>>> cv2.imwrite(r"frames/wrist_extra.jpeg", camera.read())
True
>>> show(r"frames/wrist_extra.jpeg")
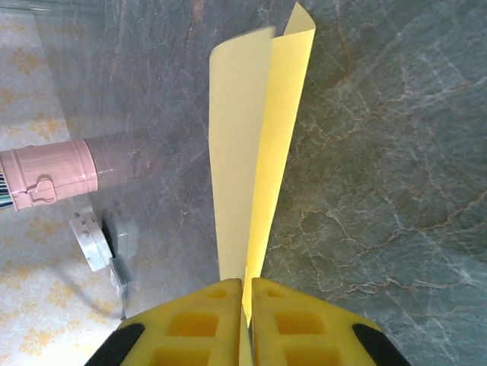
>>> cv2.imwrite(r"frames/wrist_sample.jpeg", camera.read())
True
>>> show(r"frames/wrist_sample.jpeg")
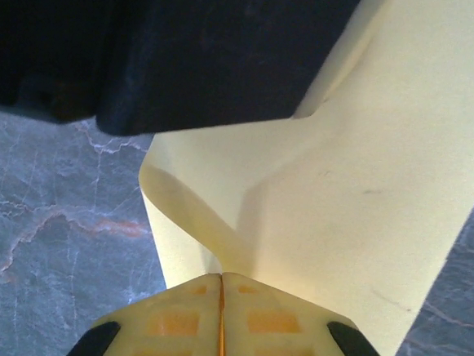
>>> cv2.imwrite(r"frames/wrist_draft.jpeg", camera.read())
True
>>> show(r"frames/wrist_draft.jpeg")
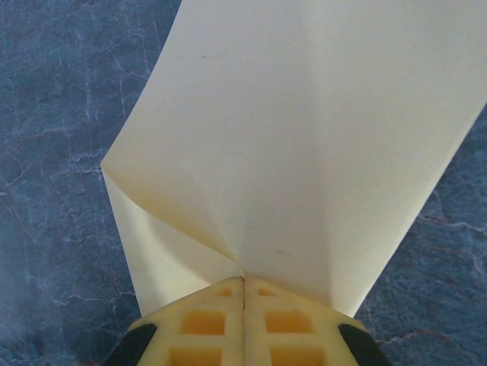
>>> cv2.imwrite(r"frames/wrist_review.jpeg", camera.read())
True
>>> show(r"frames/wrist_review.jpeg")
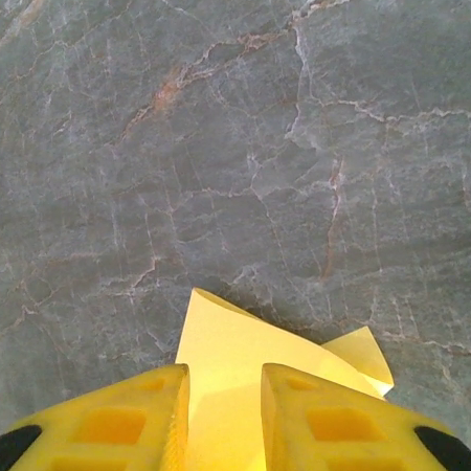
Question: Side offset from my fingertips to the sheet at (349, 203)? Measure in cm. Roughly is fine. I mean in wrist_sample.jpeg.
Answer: right: 4 cm

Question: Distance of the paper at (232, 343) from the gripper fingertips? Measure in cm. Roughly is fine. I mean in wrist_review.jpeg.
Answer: 7 cm

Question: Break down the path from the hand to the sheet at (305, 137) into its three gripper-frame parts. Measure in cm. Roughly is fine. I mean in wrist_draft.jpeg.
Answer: right: 2 cm / up: 5 cm / forward: 1 cm

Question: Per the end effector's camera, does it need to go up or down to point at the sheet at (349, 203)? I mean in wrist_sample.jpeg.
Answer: up

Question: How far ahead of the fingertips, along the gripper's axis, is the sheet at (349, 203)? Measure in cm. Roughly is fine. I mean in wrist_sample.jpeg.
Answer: 1 cm

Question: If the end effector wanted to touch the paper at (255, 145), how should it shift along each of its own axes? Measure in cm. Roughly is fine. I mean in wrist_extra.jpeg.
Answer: right: 0 cm / up: 2 cm / forward: 7 cm

